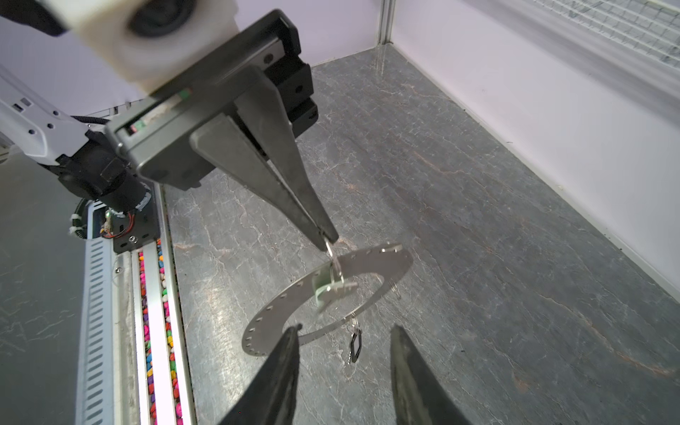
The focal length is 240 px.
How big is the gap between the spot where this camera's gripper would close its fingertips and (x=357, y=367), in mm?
291

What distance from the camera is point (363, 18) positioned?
2.424 ft

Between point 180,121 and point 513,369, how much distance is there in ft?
1.503

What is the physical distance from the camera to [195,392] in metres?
0.321

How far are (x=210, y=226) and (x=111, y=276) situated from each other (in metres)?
0.165

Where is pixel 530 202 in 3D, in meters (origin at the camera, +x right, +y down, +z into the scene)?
(0.366, -0.004, 0.469)

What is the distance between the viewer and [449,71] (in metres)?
0.642

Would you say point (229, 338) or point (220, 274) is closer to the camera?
point (229, 338)

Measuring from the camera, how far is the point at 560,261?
0.410 meters

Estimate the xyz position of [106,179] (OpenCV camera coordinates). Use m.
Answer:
(-0.367, -0.036, 0.368)

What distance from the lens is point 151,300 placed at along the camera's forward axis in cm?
38.3

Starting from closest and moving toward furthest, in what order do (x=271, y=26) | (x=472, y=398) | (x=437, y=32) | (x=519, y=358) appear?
1. (x=271, y=26)
2. (x=472, y=398)
3. (x=519, y=358)
4. (x=437, y=32)

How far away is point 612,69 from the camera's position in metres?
0.380

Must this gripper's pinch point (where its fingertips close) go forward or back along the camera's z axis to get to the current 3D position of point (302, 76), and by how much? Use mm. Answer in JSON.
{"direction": "forward", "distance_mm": 48}

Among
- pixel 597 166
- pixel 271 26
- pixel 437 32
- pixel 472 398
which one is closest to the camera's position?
pixel 271 26

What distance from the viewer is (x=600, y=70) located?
0.393 m

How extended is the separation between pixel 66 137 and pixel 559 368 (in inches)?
29.19

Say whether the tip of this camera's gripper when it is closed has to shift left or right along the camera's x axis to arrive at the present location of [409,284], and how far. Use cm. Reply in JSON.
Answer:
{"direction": "right", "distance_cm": 10.9}

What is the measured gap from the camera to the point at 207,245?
0.426 metres

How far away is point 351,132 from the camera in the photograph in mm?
567

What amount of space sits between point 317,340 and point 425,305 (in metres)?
0.174

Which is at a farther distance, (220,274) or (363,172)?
(363,172)

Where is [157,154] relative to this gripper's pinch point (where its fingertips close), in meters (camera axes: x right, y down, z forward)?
(-0.080, -0.071, 0.009)

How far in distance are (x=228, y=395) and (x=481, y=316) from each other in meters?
0.376

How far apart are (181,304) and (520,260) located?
56.3 cm

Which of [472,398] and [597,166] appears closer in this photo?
[472,398]

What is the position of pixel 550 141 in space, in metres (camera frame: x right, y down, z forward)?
(0.424, -0.121, 0.490)
